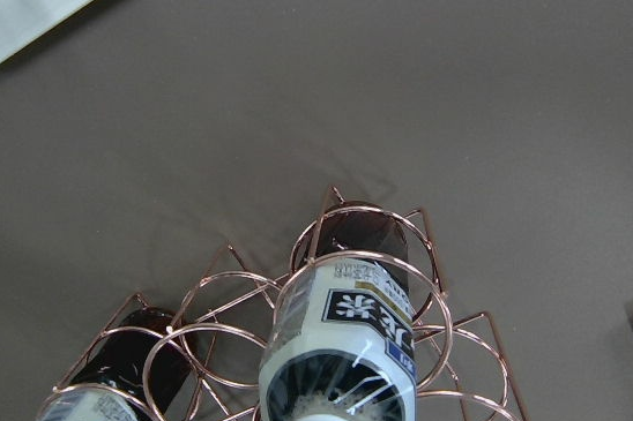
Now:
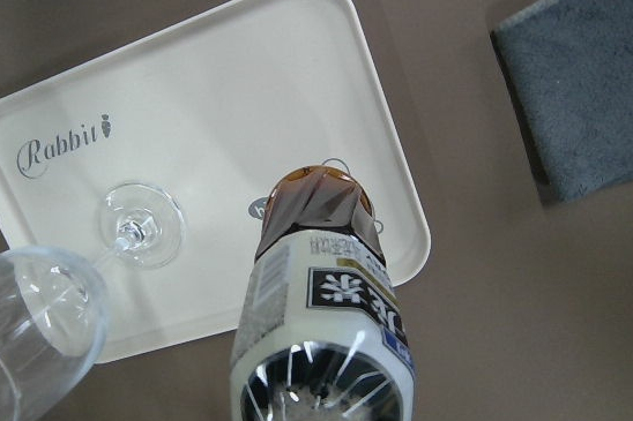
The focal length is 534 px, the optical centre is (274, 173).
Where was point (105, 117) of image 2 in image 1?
out of view
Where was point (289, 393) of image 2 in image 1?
moved
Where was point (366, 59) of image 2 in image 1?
out of view
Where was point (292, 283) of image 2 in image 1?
moved
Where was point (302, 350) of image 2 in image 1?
moved
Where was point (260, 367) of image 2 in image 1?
moved
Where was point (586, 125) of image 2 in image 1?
out of view
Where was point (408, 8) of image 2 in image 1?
out of view
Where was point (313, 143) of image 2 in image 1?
out of view
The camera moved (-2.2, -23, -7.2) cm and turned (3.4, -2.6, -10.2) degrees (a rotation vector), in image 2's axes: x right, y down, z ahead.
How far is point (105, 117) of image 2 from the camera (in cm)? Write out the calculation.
Match in image 1: out of view, so can't triangulate
Estimated depth ≈ 39.2 cm
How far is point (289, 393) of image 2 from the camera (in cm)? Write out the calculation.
Match in image 1: it moved, so can't triangulate
Estimated depth ≈ 13.5 cm
